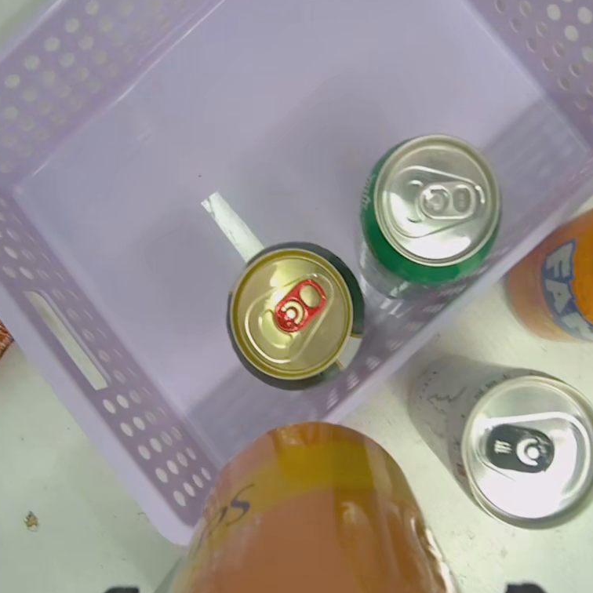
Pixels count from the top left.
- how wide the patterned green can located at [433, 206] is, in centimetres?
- 6.1 centimetres
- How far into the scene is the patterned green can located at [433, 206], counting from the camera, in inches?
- 9.4 inches
